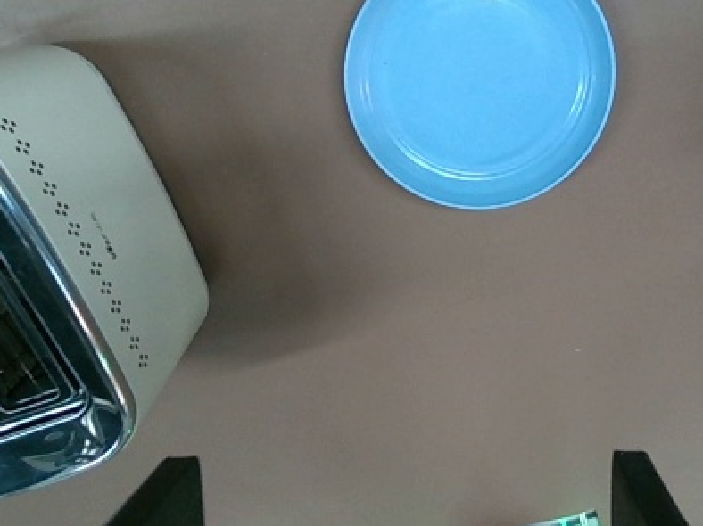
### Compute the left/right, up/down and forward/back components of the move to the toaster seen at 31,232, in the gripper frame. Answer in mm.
Left: 216 mm, then up: 30 mm, then forward: 204 mm.

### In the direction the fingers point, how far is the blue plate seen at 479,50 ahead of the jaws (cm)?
Around 36.4 cm.

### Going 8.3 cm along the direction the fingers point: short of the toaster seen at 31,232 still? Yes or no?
Yes.

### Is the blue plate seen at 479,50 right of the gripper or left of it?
Right.

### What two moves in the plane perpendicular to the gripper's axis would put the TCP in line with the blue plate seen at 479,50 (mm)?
Right: 27 mm, then up: 146 mm.

